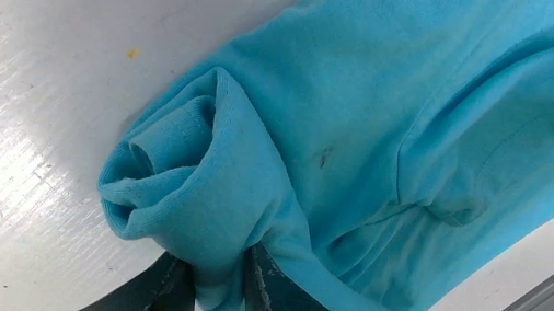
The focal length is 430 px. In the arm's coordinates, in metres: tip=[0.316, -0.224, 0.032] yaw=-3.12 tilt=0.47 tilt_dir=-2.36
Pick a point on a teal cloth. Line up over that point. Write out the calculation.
Teal cloth: pixel (394, 130)
Spot straight below the gripper: (221, 245)
Error right in the image ≈ 0.074 m
Error up in the image ≈ 0.028 m
Image right, in the arm's axes = (cos(yaw), sin(yaw)) = (cos(-3.12), sin(-3.12)) = (-1.000, -0.022)
Image up, in the arm's axes = (-sin(yaw), cos(yaw)) = (0.022, -1.000)
Move = error right · image right + error up · image up = 0.074 · (-1.000, -0.022) + 0.028 · (0.022, -1.000) = (-0.073, -0.030) m
Goal = tip + move = (0.316, -0.224) + (-0.073, -0.030) = (0.243, -0.254) m
Length of the move = √((-0.073)² + (-0.030)²) = 0.079 m
Lined up already (within 0.02 m)? 0.079 ≥ 0.02, so no
